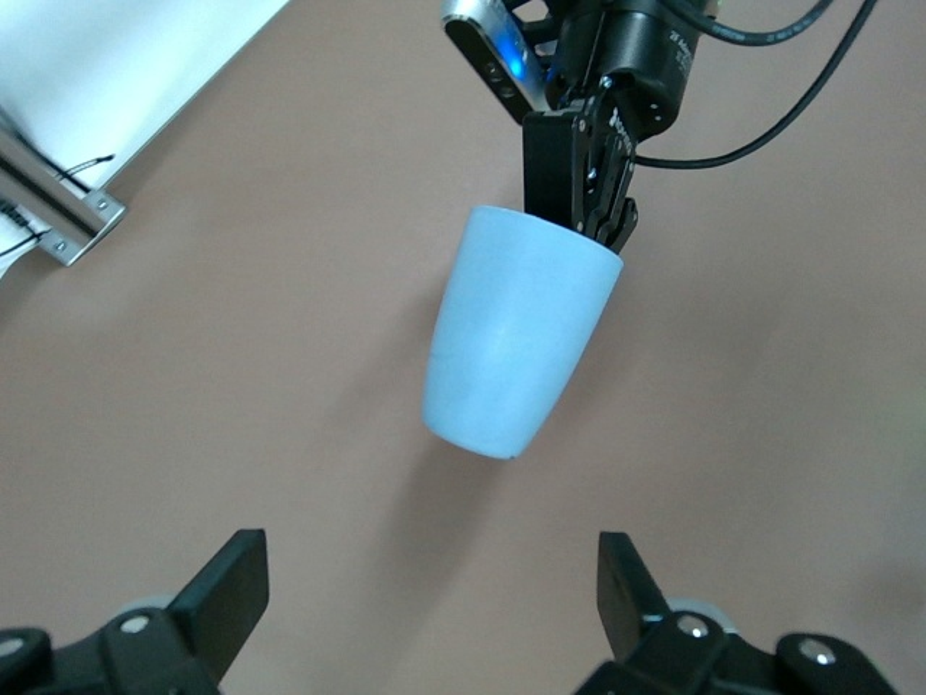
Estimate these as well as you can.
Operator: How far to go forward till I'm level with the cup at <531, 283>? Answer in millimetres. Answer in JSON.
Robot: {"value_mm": 127}
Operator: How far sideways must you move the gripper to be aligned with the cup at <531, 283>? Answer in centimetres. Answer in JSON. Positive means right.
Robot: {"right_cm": 4.2}
